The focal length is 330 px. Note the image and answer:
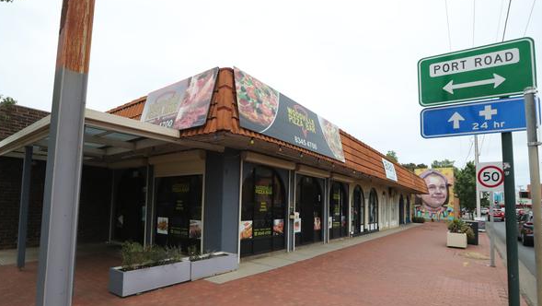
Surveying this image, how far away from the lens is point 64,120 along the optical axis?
369cm

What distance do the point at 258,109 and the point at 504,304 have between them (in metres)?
6.27

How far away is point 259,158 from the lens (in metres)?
9.74

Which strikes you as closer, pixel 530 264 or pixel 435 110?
pixel 435 110

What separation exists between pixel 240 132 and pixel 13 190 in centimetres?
842

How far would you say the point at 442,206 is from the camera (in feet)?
121

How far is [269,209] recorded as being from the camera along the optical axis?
1058cm

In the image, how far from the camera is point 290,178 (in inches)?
453

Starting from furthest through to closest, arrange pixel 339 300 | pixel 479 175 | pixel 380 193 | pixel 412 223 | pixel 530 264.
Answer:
pixel 412 223, pixel 380 193, pixel 530 264, pixel 479 175, pixel 339 300

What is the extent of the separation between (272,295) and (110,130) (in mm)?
4413

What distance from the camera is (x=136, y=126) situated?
6603mm

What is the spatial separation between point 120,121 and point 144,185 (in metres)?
5.84

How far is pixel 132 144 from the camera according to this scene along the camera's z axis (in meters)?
8.75

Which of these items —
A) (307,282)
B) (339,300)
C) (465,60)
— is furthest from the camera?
(307,282)

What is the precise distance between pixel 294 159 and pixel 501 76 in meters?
7.96

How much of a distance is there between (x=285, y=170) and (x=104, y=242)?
7.41m

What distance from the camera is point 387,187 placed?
24.2 m

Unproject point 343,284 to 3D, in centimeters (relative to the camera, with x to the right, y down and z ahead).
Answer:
(158, 285, 725)

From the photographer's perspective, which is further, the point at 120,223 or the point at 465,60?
the point at 120,223

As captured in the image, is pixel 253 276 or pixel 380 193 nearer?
pixel 253 276

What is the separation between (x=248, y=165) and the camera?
9659mm

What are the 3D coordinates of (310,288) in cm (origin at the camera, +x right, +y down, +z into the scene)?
(81, 278, 687)

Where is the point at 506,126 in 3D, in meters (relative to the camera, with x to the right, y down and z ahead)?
(2.41, -0.27, 3.40)
